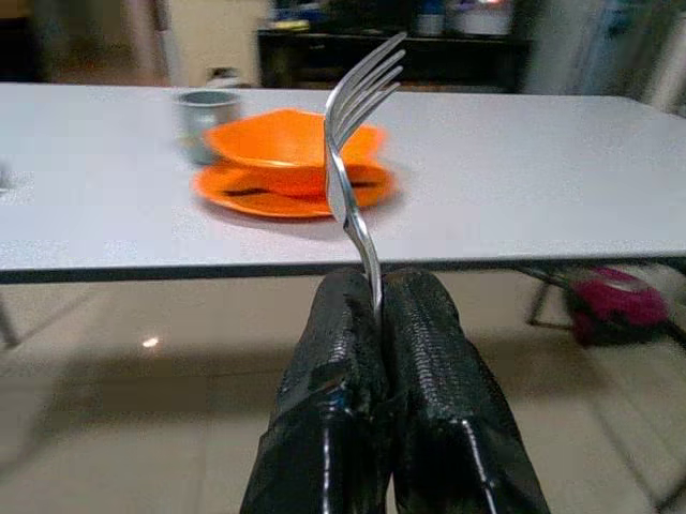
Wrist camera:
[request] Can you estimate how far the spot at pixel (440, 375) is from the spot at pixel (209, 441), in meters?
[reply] Approx. 1.00 m.
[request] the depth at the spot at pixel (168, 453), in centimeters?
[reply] Approx. 91 cm.
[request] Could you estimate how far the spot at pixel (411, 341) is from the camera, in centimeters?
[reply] Approx. 7 cm.
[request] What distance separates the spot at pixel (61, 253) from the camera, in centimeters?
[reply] Approx. 37 cm.
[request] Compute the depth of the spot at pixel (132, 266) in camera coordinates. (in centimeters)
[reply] Approx. 36 cm.
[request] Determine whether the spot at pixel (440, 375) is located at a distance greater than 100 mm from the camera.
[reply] Nope.
